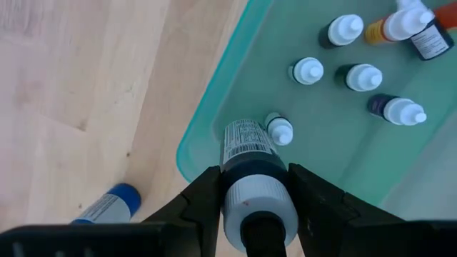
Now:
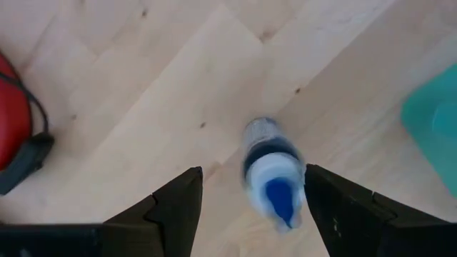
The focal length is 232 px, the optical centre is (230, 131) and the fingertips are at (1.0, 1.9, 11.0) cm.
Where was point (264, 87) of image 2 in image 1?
[104, 161]
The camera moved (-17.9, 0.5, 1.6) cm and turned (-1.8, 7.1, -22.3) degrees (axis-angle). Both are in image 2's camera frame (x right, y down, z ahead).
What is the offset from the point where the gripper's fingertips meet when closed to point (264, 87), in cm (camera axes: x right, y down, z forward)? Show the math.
Same point in image 1: (104, 161)
Lens distortion: small
With the camera's turn undone = (104, 161) rotated by (1.8, -7.1, 22.3) degrees = (64, 96)
Parallax in x = 64 - 264 = -200 px
Pixels from centre = 64 - 230 = -166 px
Depth = (focal length · move right - pixels from centre · move ahead) / parallax = (232 · (-17.9) - (-166) · 1.6) / (-200) = (-4152.8 - (-265.6)) / (-200) = -3887.2 / (-200) = 19.4 cm
Right of the camera = (x - centre x) · depth / focal length = (264 - 230) · 19.4 / 232 = 2.8 cm
Down from the camera = (y - centre y) · depth / focal length = (87 - 131) · 19.4 / 232 = -3.7 cm
Offset = (right, down, depth) - fingertips = (2.8, -3.7, 19.4) - (1.0, 1.9, 11.0) = (1.8, -5.6, 8.4) cm
Between the fingers? no
